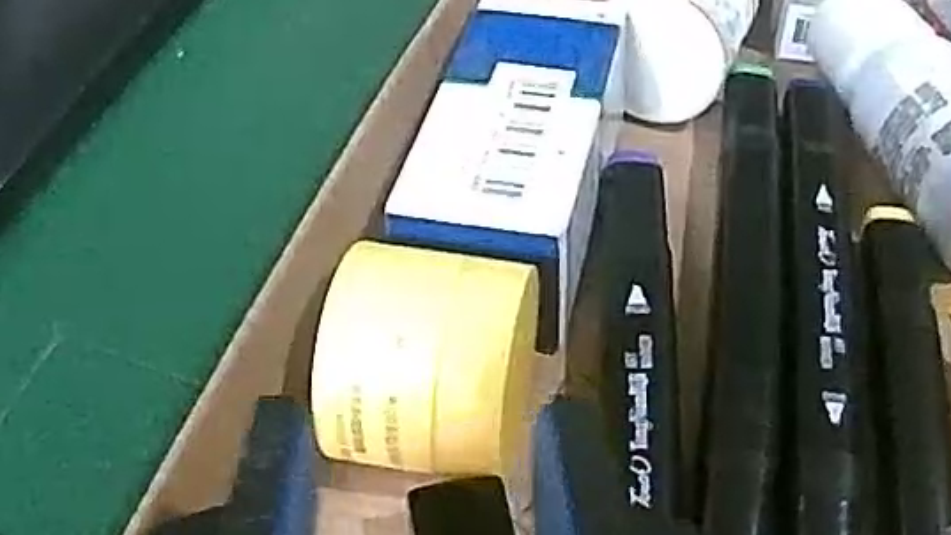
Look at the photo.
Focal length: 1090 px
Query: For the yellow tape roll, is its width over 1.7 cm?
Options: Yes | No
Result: Yes
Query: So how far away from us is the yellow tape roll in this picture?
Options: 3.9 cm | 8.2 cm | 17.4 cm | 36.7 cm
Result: 17.4 cm
